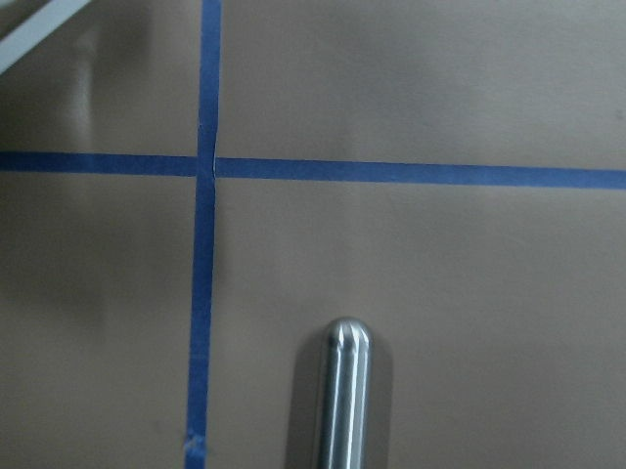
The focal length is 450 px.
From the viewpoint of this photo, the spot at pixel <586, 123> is 0.21 metres away.
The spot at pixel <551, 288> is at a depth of 0.21 metres.
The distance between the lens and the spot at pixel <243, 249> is 0.20 metres.
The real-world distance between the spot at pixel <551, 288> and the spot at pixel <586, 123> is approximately 0.08 metres.
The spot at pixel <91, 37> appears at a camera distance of 0.21 metres.
